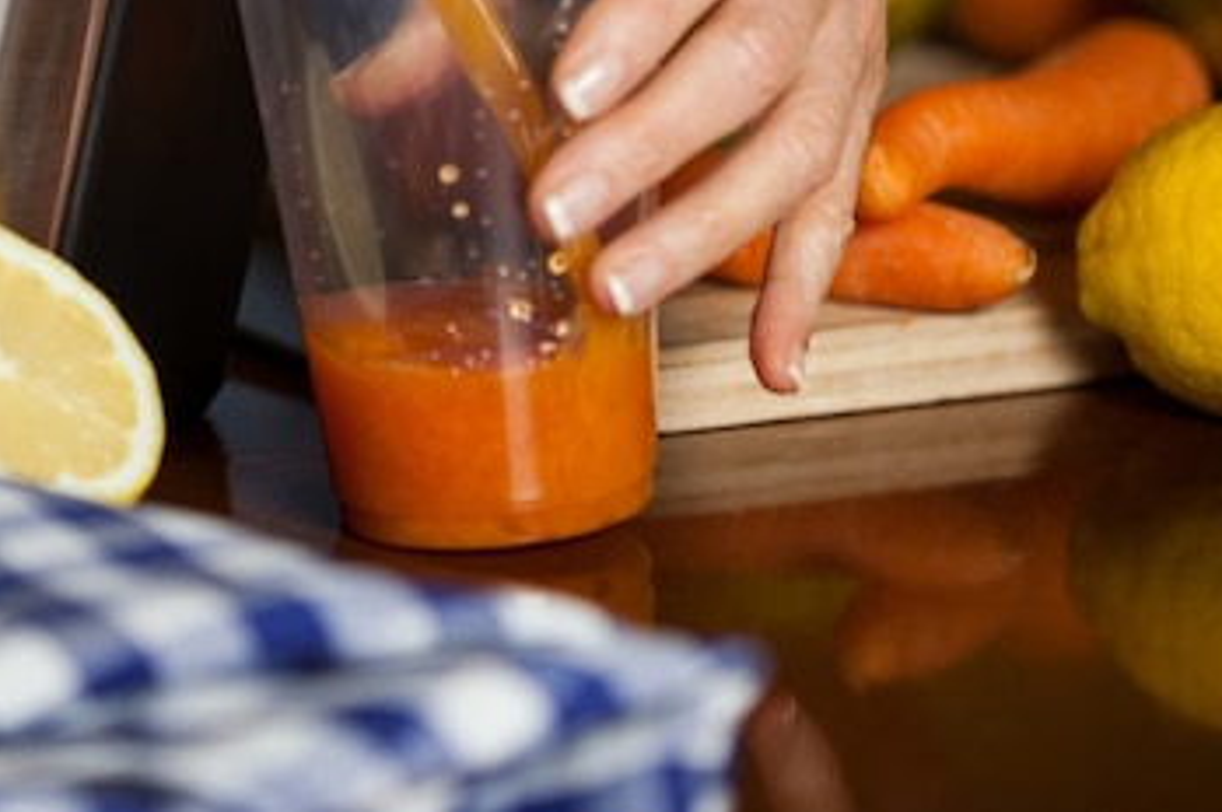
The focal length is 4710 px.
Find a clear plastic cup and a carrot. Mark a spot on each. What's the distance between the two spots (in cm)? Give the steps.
Clear plastic cup: at (442, 166), depth ≈ 73.6 cm
Carrot: at (1034, 124), depth ≈ 90.6 cm
Gap in the image plane ≈ 11.9 cm
Depth gap = 90.6 − 73.6 = 17.0 cm
Straight-line distance = √(gap in the image plane² + depth gap²) = √(11.9² + 17.0²) = 20.8 cm
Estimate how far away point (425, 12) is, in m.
0.724
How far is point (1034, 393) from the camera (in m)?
0.849
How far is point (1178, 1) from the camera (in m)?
0.986
